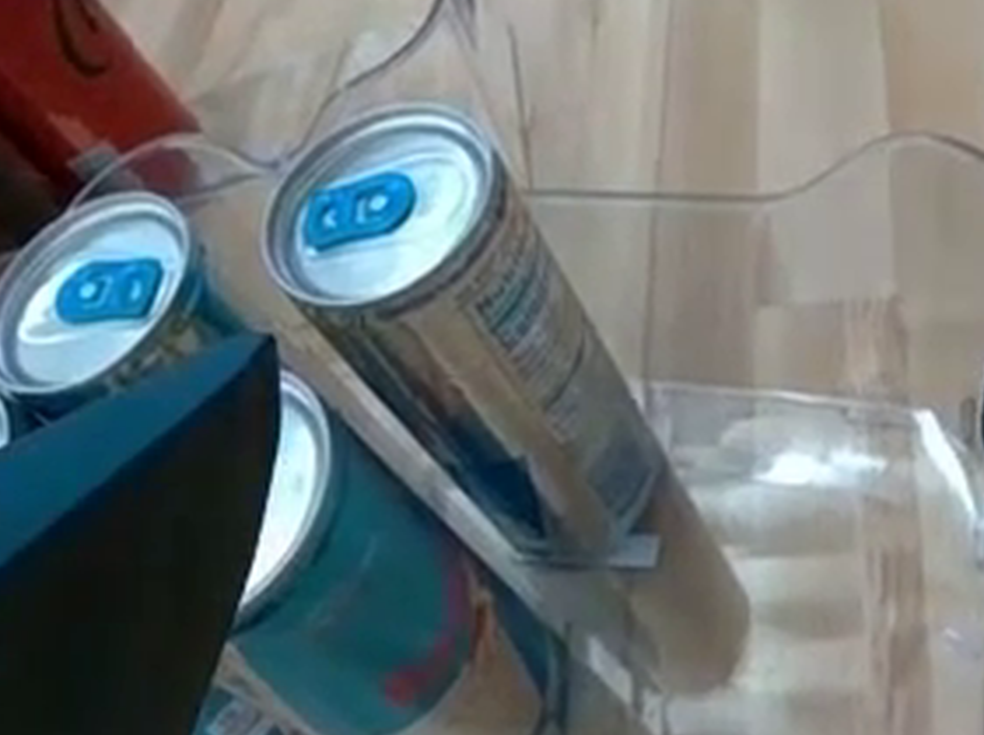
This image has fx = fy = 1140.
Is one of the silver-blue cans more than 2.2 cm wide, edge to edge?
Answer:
yes
